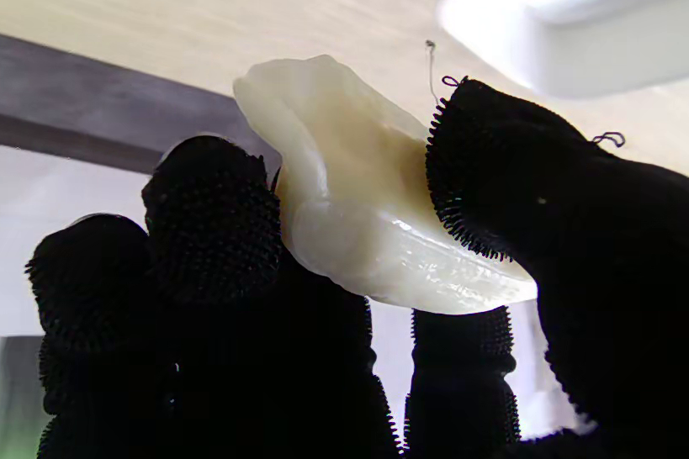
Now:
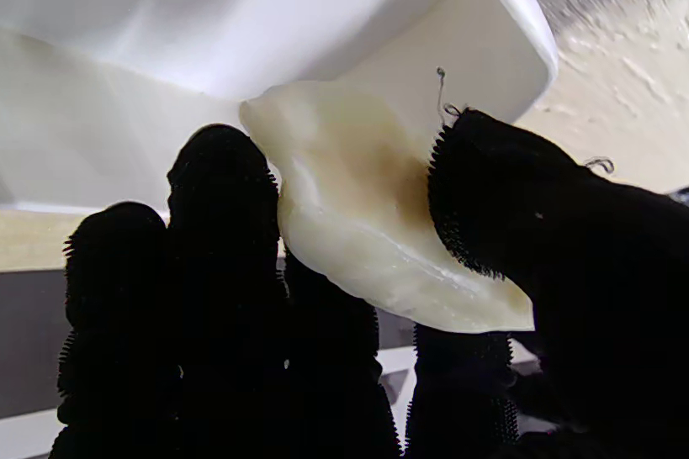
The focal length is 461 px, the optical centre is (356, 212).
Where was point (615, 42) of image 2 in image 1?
out of view
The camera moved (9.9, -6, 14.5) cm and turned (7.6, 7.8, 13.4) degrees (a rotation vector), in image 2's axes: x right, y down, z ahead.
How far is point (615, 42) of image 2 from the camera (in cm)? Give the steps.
Match in image 1: out of view, so can't triangulate
Depth by eye ≈ 22.2 cm
